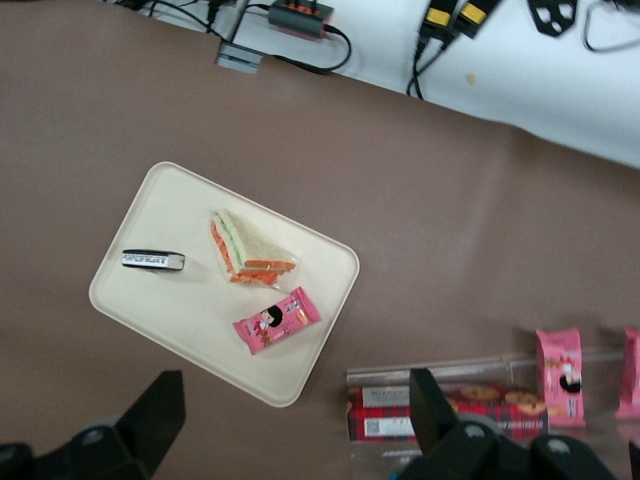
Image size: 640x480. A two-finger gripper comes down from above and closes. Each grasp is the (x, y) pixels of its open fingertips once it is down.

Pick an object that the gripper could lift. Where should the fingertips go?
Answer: [[152, 275], [156, 244]]

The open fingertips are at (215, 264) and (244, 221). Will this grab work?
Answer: Yes

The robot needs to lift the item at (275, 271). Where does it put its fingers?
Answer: [[214, 272], [261, 236]]

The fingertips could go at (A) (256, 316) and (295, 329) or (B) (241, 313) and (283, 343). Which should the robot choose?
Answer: B

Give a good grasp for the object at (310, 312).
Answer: [[268, 301], [289, 341]]

